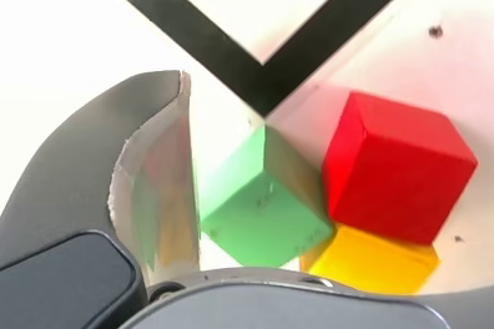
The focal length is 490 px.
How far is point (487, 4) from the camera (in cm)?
18.0
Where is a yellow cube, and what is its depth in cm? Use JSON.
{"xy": [366, 261], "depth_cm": 19.1}
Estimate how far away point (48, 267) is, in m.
0.070
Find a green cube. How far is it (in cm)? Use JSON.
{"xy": [262, 211], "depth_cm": 18.9}
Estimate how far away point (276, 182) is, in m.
0.183
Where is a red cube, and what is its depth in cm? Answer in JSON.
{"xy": [398, 165], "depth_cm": 17.1}
